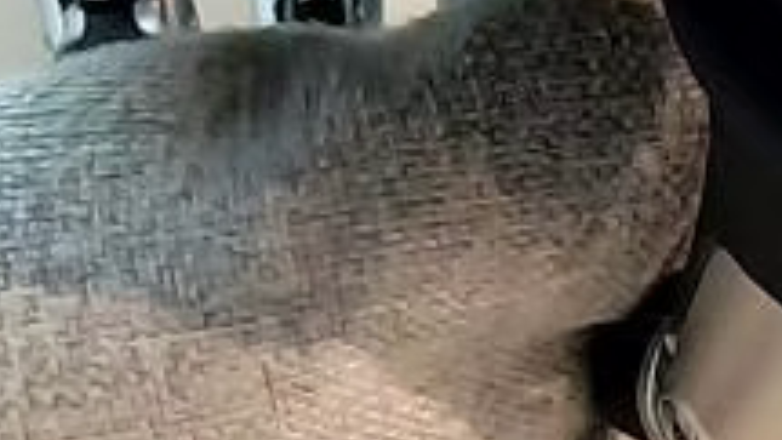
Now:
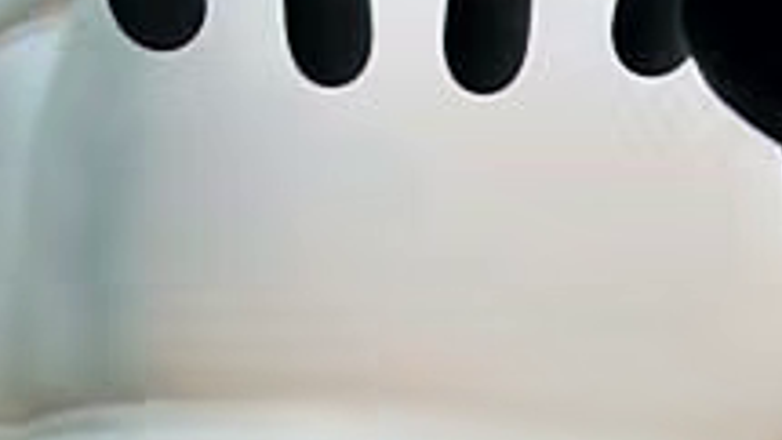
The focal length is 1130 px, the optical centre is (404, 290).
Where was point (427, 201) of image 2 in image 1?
out of view
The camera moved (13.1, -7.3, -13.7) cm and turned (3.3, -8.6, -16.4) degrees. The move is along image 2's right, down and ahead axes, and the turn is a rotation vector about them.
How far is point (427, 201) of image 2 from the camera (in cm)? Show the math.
In image 1: out of view, so can't triangulate
Depth by eye ~ 37.2 cm
